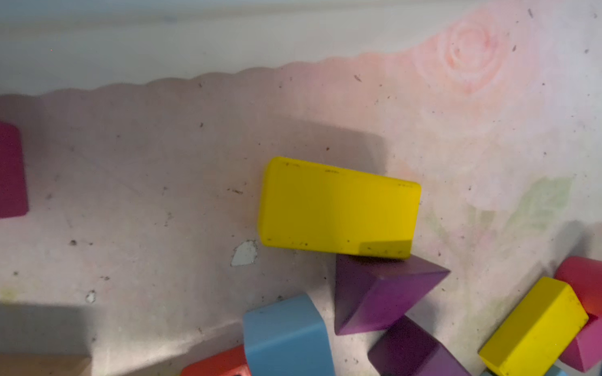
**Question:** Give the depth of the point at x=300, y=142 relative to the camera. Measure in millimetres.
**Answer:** 116

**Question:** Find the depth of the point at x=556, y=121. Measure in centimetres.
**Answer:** 14.8

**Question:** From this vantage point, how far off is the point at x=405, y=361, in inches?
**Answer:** 4.3

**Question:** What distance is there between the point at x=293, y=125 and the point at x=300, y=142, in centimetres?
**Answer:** 0.7

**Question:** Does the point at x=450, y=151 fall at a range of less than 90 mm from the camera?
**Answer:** no

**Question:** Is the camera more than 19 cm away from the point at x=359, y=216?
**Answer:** no

